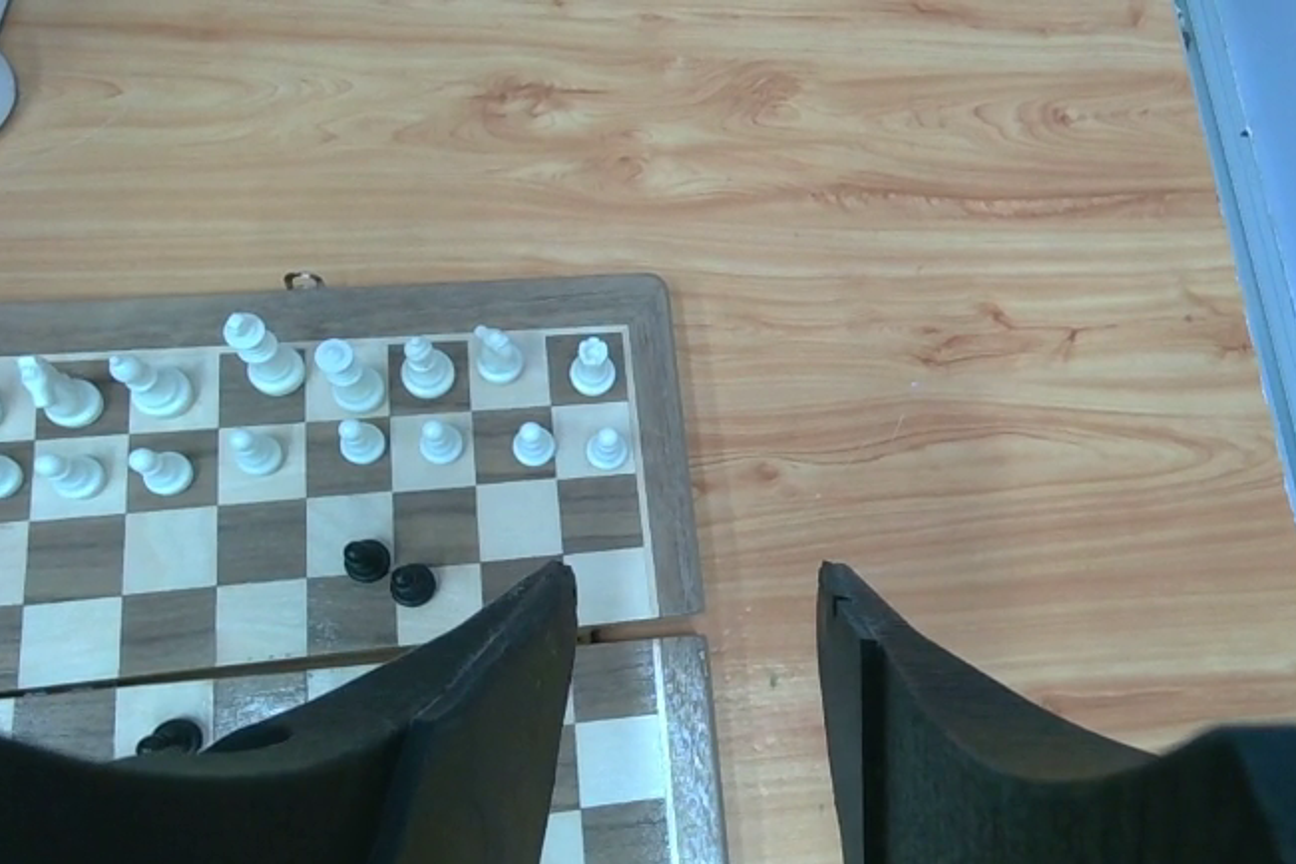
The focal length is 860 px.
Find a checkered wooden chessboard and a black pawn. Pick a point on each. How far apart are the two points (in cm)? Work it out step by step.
Checkered wooden chessboard: pixel (106, 588), depth ≈ 29.8 cm
Black pawn: pixel (365, 552), depth ≈ 30.7 cm
Difference in the image plane ≈ 8.9 cm
Depth difference = 30.7 - 29.8 = 0.9 cm
Straight-line distance = √(difference in the image plane² + depth difference²) = √(8.9² + 0.9²) = 8.9 cm
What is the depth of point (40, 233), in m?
0.348
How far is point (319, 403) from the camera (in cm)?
32.6
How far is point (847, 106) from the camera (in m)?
0.427
